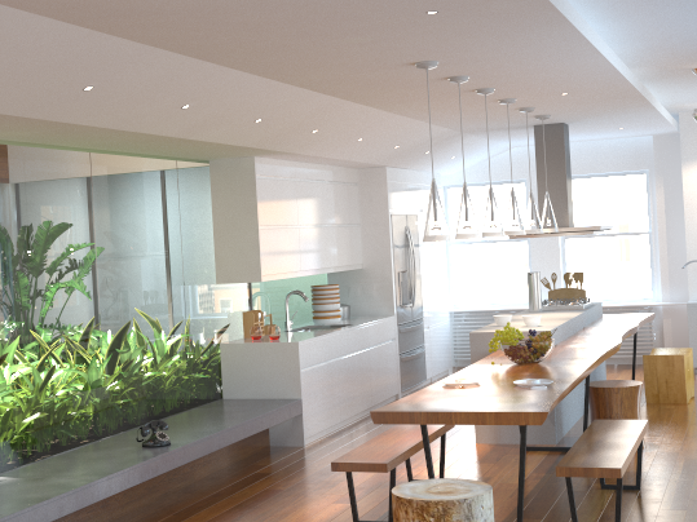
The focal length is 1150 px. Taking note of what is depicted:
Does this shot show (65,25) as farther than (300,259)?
No

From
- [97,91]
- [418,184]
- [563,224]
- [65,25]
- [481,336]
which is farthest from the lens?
[418,184]

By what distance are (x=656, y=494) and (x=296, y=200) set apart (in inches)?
162

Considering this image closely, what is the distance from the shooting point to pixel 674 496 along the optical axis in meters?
6.66

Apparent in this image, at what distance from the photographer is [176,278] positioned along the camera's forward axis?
333 inches

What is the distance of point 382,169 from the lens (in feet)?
36.7

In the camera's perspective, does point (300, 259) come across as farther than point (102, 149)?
Yes

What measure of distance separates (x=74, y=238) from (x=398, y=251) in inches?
186

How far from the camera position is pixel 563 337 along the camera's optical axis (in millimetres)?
8939

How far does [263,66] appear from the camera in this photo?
610cm

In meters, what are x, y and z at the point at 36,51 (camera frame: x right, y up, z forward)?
(-1.32, 0.89, 4.78)

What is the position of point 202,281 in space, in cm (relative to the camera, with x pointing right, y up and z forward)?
(-113, -16, 885)

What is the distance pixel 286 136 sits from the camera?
8.17 meters

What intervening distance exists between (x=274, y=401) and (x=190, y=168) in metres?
1.90

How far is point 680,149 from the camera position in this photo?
481 inches

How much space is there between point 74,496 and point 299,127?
3260 millimetres

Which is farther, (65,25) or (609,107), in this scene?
(609,107)

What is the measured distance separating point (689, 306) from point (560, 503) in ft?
18.9

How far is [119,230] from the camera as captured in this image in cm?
771

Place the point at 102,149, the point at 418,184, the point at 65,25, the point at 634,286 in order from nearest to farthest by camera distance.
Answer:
the point at 65,25, the point at 102,149, the point at 418,184, the point at 634,286

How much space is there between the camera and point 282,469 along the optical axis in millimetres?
7989

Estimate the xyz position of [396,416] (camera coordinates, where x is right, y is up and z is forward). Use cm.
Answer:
(24, -78, 575)

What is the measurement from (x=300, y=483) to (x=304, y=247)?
9.16 feet
